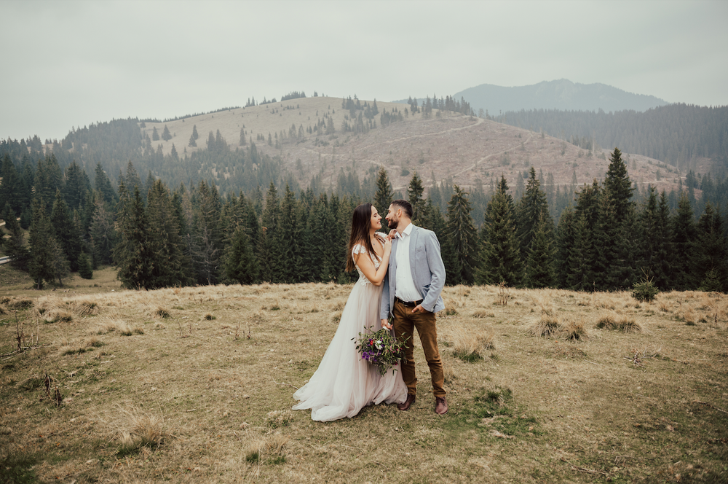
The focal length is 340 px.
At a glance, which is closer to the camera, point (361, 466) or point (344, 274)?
point (361, 466)

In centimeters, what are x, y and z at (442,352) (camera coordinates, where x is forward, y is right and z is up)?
(793, 181, -256)

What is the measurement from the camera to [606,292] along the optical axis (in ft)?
56.5

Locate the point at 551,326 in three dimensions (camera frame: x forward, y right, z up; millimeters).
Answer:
(9164, 5020, -2252)

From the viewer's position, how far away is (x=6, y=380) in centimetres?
606

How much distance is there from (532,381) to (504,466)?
8.90ft

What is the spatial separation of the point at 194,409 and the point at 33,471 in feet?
6.05

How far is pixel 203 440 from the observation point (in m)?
4.55

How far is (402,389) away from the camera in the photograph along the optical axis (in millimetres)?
5684

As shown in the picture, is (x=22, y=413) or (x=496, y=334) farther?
(x=496, y=334)

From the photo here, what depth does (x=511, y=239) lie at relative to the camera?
3538 centimetres

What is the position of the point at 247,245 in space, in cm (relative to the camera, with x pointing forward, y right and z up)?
(4169, -1423, -40)

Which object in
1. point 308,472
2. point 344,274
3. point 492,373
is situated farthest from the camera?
point 344,274

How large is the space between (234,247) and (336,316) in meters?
32.7

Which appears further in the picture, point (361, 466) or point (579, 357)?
point (579, 357)

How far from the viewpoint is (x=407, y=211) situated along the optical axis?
5.29 meters

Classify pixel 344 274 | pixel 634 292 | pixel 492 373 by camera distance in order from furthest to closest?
pixel 344 274, pixel 634 292, pixel 492 373

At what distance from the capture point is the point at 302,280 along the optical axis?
171ft

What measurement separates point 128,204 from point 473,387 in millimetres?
66633

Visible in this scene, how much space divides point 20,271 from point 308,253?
51221 mm

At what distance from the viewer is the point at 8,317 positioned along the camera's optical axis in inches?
399

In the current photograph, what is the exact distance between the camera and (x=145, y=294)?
48.3 ft

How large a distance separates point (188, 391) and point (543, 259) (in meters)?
35.4
